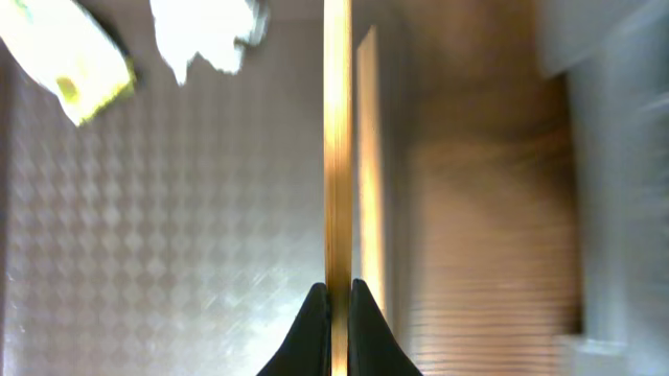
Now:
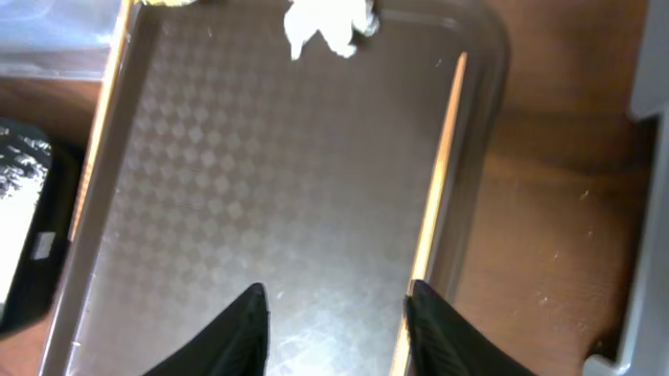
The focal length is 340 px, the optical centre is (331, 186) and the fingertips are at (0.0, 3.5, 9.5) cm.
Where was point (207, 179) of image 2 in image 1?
[116, 239]
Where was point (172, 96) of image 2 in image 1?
[52, 153]
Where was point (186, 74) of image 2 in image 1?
[62, 124]
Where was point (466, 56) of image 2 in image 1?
[375, 33]
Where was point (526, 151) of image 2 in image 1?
[452, 132]
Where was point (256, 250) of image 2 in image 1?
[190, 306]
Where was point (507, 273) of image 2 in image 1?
[464, 265]
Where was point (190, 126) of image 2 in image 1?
[81, 183]
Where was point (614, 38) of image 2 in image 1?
out of view
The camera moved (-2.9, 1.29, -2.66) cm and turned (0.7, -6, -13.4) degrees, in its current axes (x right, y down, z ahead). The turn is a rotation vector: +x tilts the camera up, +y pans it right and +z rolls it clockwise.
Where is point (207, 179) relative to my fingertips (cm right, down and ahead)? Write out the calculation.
Match in image 1: (116, 239)
Lens distortion: small
With the camera's turn undone = (116, 239) rotated by (-0.7, 6, 13.4) degrees = (156, 196)
Shift in x = 156 - 207 = -51 px
Pixels from centre = 156 - 331 = -175 px
Depth = (focal length · move right - pixels from centre · move ahead) / shift = (340 · (-2.9) - (-175) · (-2.66)) / (-51) = (-986 - 465.5) / (-51) = -1451.5 / (-51) = 28.5 cm
Right of the camera = (x - centre x) · depth / focal length = (207 - 331) · 28.5 / 340 = -10.4 cm
Down from the camera = (y - centre y) · depth / focal length = (179 - 186) · 28.5 / 340 = -0.6 cm
Offset = (right, down, depth) - fingertips = (-10.4, -0.6, 28.5) - (0.0, 3.5, 9.5) = (-10.4, -4.1, 19.0) cm
Would closing now pinch that exact spot? no
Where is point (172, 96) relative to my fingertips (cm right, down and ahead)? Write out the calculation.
Match in image 1: (52, 153)
Lens distortion: small
With the camera's turn undone = (52, 153) rotated by (-0.7, 6, 13.4) degrees = (120, 104)
Shift in x = 120 - 172 = -52 px
Pixels from centre = 120 - 331 = -211 px
Depth = (focal length · move right - pixels from centre · move ahead) / shift = (340 · (-2.9) - (-211) · (-2.66)) / (-52) = (-986 - 561.26) / (-52) = -1547.26 / (-52) = 29.8 cm
Right of the camera = (x - centre x) · depth / focal length = (172 - 331) · 29.8 / 340 = -13.9 cm
Down from the camera = (y - centre y) · depth / focal length = (96 - 186) · 29.8 / 340 = -7.9 cm
Offset = (right, down, depth) - fingertips = (-13.9, -7.9, 29.8) - (0.0, 3.5, 9.5) = (-13.9, -11.4, 20.3) cm
Would closing now pinch that exact spot? no
